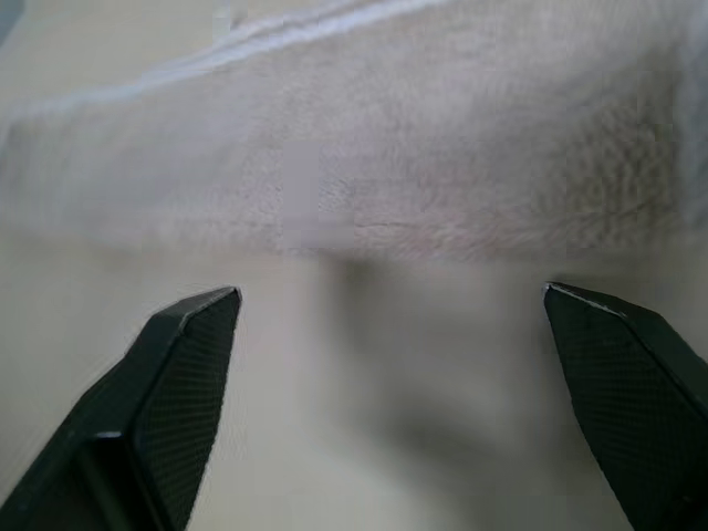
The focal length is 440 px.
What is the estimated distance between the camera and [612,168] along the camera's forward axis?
0.084 meters

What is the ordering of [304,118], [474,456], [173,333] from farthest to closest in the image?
[304,118], [474,456], [173,333]

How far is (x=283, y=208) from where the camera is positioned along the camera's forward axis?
139 millimetres

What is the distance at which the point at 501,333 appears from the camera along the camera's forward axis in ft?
0.328

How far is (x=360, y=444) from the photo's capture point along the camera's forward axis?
0.370 ft

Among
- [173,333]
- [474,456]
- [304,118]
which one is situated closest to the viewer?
[173,333]

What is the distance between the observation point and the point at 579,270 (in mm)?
91

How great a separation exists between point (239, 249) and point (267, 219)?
0.56 inches

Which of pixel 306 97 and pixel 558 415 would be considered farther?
pixel 306 97

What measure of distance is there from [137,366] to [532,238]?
0.081m

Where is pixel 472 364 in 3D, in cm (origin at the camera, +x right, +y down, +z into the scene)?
(2.9, 2.3, 10.3)

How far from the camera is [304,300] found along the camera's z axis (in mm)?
130

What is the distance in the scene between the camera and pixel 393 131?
0.390 feet

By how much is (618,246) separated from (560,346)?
2.5cm

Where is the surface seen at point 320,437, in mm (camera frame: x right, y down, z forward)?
(-8, 46, 117)

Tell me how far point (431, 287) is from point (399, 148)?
0.124 feet

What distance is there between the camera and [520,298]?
0.098m

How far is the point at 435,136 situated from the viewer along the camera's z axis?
110 mm

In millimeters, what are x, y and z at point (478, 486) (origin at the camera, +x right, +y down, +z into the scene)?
(29, 49, 95)

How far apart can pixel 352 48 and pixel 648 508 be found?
13.8cm

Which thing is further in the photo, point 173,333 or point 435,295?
point 435,295

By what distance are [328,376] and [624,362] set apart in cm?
7.3
